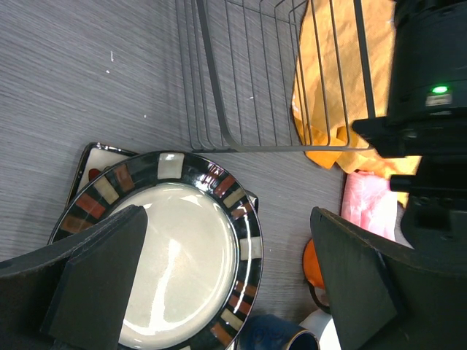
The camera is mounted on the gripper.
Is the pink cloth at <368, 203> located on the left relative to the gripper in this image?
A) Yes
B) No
B
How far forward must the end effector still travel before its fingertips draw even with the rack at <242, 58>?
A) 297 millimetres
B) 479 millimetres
A
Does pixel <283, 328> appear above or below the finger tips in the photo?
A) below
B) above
A
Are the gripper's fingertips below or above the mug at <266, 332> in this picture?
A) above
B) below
A
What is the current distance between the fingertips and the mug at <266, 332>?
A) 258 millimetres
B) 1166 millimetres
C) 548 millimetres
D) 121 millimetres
A
